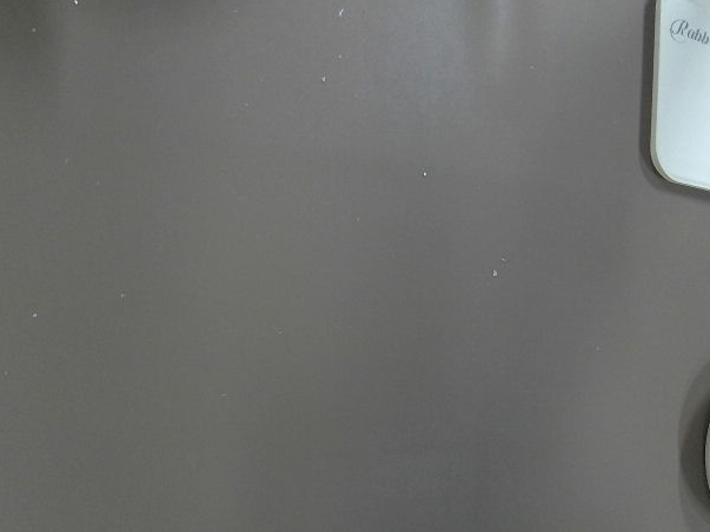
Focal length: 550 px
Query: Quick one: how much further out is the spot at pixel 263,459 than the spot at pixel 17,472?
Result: 5.7 centimeters.
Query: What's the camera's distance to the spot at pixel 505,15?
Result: 50.8 centimeters.
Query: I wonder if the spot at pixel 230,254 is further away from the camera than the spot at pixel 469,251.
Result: No.
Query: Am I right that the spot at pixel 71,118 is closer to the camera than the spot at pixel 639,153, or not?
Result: Yes.
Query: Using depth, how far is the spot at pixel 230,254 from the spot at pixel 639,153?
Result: 42.6 centimeters.
